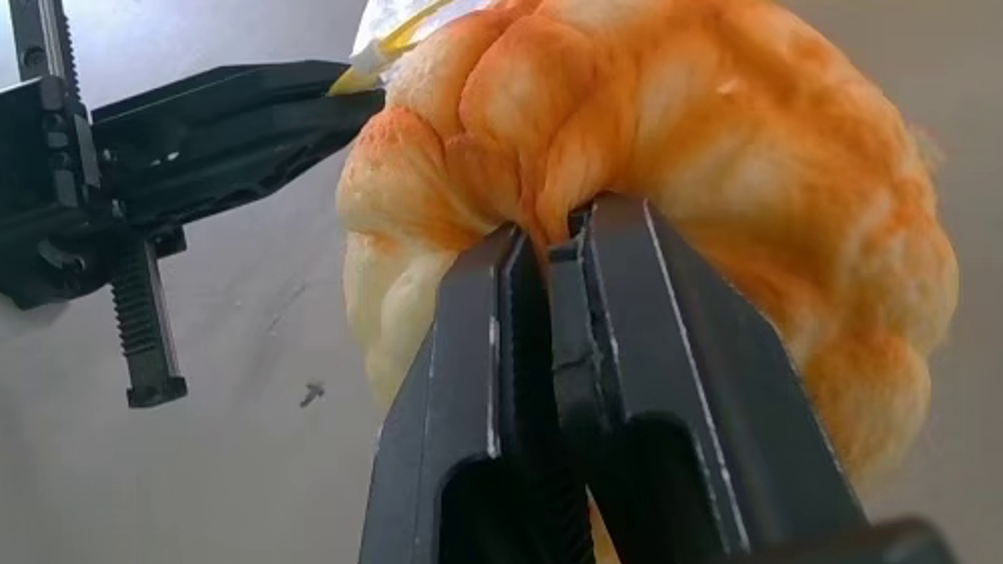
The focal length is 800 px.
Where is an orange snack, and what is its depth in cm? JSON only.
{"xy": [699, 157], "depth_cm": 9.6}
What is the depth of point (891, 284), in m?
0.095
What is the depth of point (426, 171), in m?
0.100
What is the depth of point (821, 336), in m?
0.094
